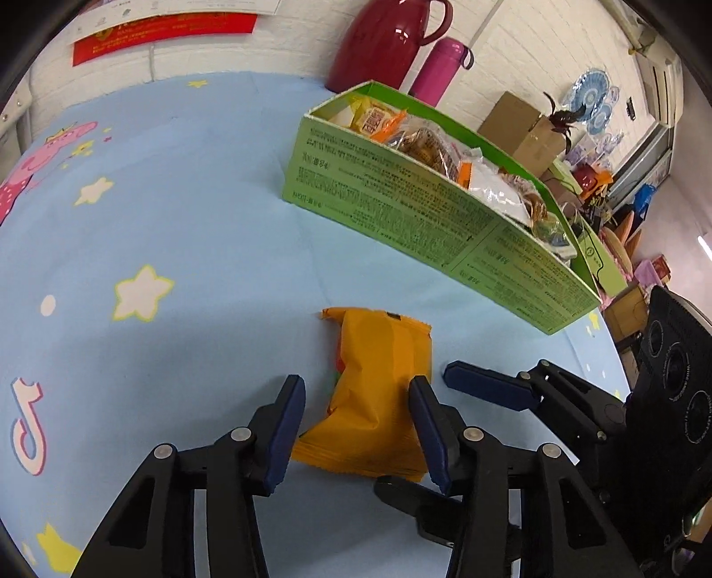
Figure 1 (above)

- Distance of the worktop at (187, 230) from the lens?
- approx. 5.7 inches
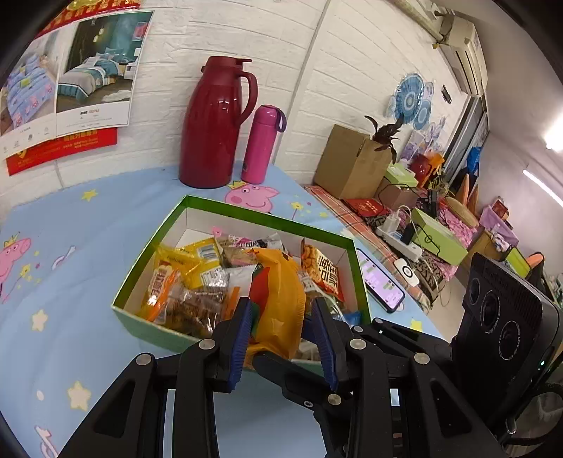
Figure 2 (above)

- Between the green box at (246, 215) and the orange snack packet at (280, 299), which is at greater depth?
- the green box
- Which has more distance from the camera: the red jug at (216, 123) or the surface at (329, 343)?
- the red jug at (216, 123)
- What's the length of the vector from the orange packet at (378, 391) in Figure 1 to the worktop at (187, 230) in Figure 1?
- approx. 5.8 inches
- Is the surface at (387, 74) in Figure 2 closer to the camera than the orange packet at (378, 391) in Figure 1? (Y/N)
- N
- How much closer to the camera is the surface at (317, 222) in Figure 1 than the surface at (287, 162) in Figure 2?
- 21.1 inches
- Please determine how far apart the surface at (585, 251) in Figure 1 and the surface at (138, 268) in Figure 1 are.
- approx. 38.9 inches
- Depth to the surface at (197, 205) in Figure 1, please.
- approx. 6.2 inches
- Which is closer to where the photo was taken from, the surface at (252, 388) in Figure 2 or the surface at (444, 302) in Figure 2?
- the surface at (252, 388) in Figure 2
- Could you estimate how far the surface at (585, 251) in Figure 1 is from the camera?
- approx. 24.3 inches
